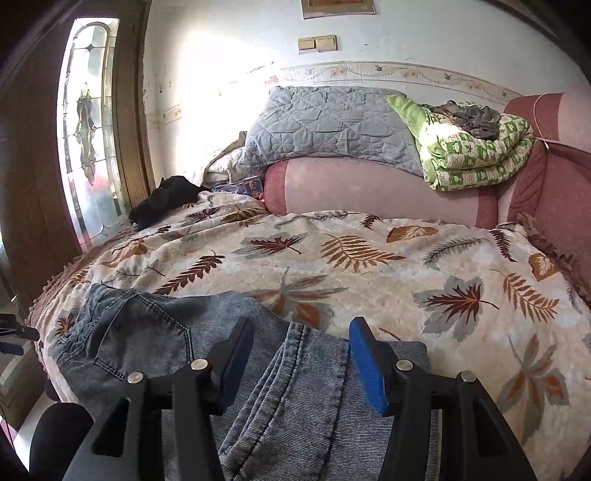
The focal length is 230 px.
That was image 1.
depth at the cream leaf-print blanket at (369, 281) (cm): 35
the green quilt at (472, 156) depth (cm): 41
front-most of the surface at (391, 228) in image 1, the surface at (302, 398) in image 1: surface at (302, 398) in image 1
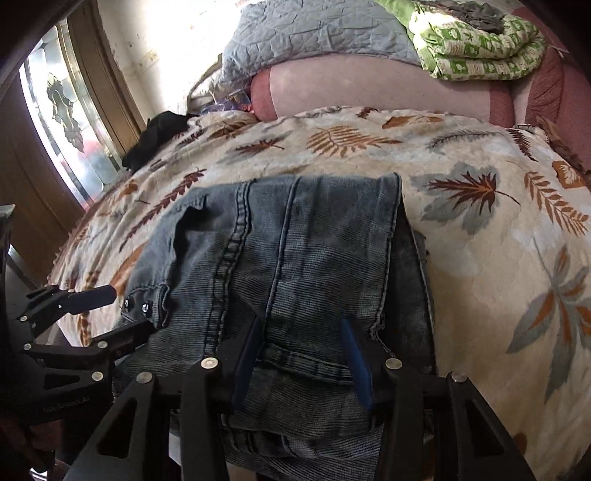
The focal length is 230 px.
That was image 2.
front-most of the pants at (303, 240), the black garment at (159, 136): pants
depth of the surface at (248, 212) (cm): 15
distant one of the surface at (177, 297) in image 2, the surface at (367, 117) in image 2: surface at (367, 117) in image 2
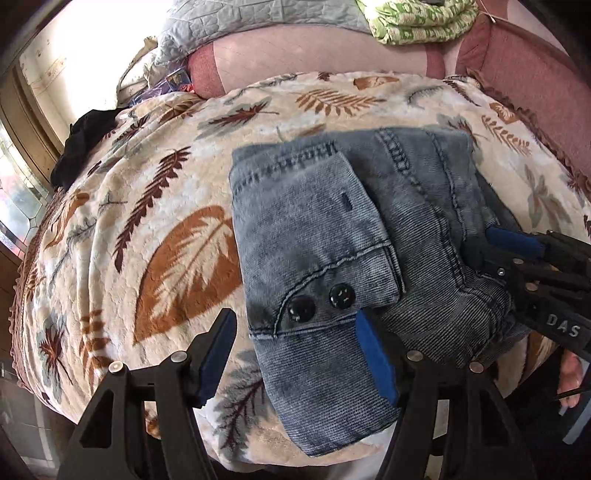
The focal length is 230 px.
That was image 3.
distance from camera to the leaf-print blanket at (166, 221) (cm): 22
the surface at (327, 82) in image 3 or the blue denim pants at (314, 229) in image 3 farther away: surface at (327, 82) in image 3
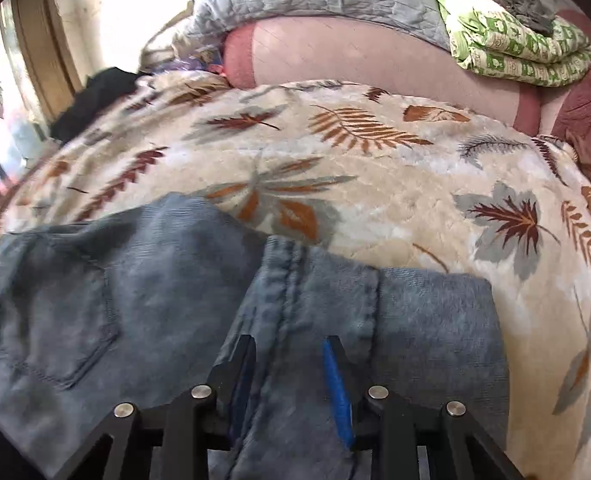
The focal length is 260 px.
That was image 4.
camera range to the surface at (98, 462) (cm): 4
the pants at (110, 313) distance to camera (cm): 14
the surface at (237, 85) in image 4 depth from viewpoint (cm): 56
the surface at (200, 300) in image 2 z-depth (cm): 12
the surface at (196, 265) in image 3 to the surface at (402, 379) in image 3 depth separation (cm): 12
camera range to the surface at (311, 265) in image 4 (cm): 14
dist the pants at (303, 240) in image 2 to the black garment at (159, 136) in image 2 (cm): 87
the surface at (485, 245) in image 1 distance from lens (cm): 41
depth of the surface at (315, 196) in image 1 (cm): 68
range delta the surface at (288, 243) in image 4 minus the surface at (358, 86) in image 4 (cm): -33
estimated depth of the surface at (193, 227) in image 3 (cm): 21
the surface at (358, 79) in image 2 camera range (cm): 43
